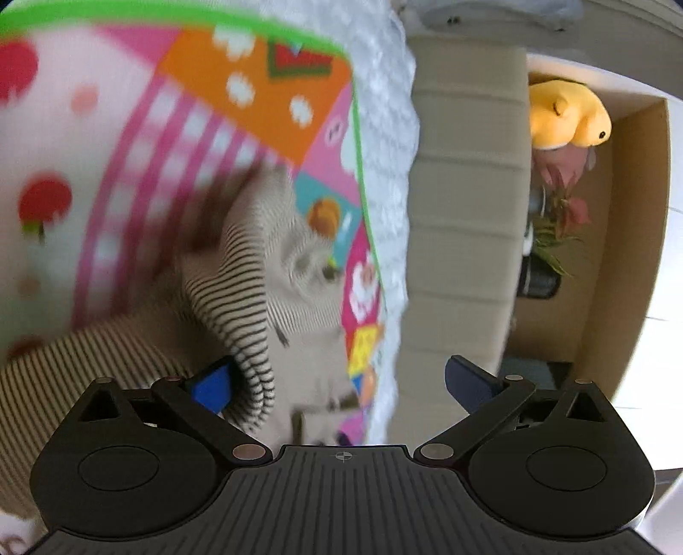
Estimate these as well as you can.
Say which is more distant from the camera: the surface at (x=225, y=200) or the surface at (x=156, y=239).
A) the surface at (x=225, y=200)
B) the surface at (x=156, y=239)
A) the surface at (x=225, y=200)
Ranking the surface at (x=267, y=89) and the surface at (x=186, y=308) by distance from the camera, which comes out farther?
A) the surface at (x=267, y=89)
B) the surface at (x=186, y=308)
A) the surface at (x=267, y=89)
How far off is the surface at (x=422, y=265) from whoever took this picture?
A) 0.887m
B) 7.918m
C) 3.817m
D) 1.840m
A) 0.887m
